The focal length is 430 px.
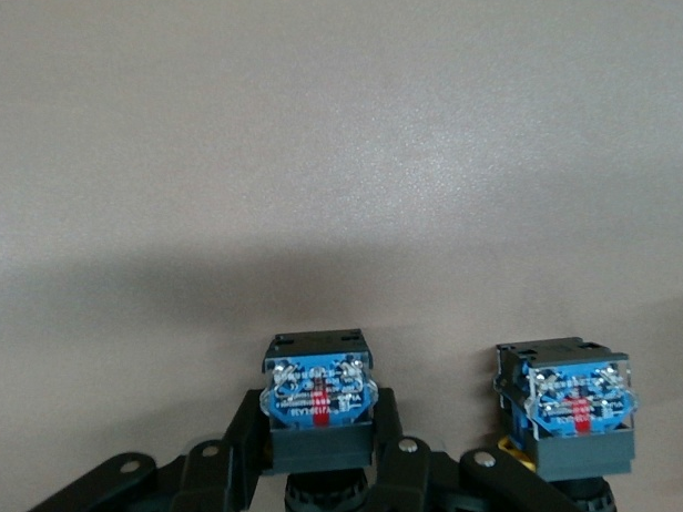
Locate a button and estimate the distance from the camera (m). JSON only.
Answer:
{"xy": [319, 392], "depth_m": 0.133}

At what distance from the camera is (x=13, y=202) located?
15.2 centimetres

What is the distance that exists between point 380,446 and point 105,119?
14.2 centimetres

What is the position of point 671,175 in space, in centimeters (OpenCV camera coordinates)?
(12.3, -3.0, 15.7)

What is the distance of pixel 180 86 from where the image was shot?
0.151m

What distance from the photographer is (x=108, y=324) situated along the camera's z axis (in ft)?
0.511

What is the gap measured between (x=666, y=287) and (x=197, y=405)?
0.597ft

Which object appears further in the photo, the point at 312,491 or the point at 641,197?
the point at 641,197

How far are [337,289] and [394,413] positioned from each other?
0.047 metres

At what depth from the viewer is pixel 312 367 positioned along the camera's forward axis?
13.4 centimetres

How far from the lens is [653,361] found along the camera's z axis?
16.2cm

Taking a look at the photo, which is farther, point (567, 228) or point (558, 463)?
point (567, 228)

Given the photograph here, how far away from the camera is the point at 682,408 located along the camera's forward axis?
0.164m

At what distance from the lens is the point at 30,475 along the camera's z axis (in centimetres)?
15.9

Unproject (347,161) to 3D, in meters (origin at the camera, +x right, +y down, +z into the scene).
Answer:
(0.002, -0.034, 0.154)

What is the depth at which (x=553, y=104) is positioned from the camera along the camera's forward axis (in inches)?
6.06

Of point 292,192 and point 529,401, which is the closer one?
point 529,401

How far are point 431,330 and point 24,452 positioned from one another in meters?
0.157
